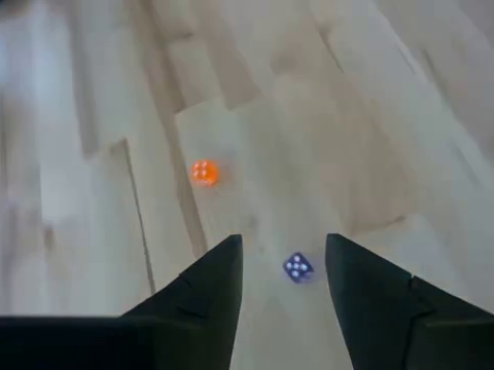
If I'm facing the camera, should I look to my right or left of the orange die located at (206, 173) to find the tiny purple die located at (297, 266)?
Answer:
left
If the tiny purple die located at (297, 266) were moved to the other side of the orange die located at (206, 173), which way would it travel in the picture, right or left?
Answer:
left
